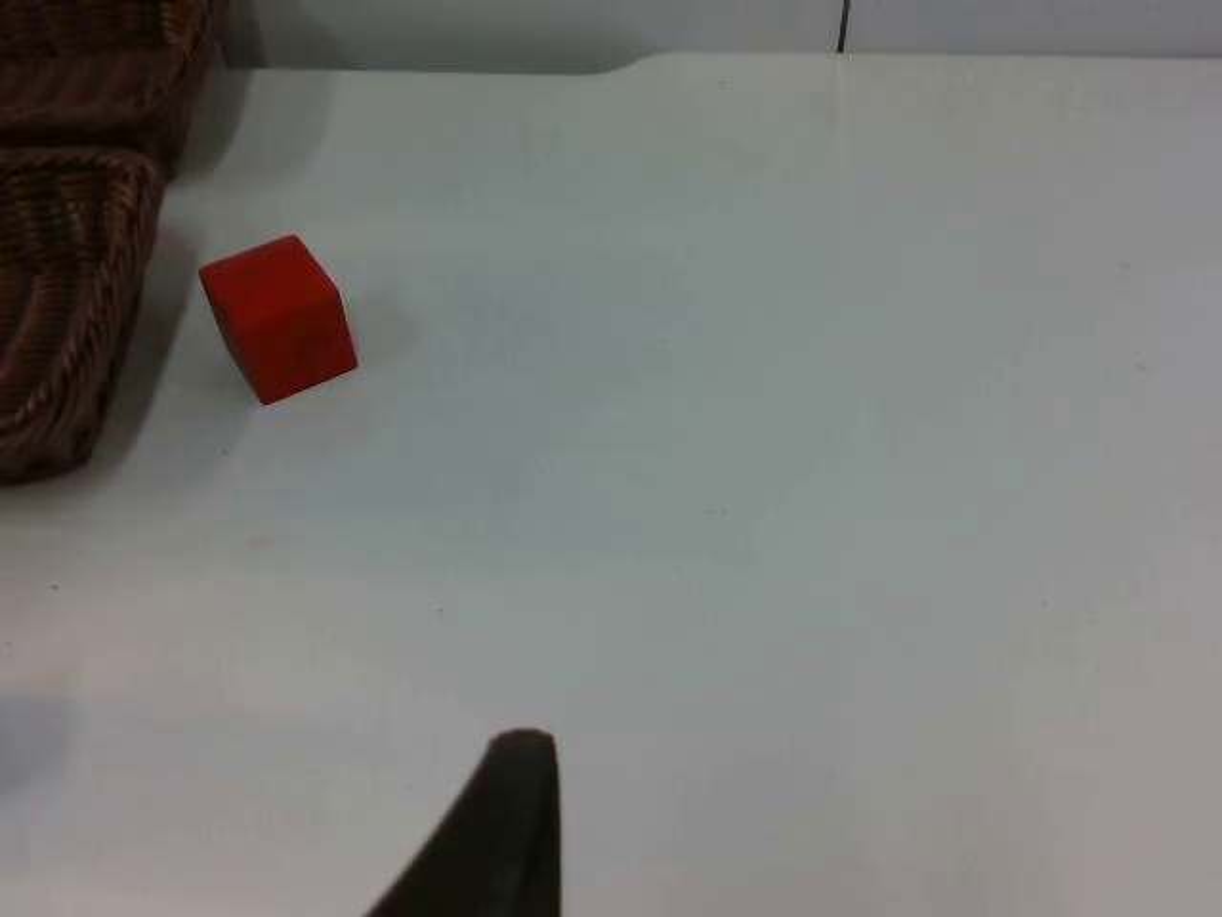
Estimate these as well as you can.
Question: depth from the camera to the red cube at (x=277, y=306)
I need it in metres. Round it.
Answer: 0.51 metres.

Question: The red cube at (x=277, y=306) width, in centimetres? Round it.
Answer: 5 centimetres.

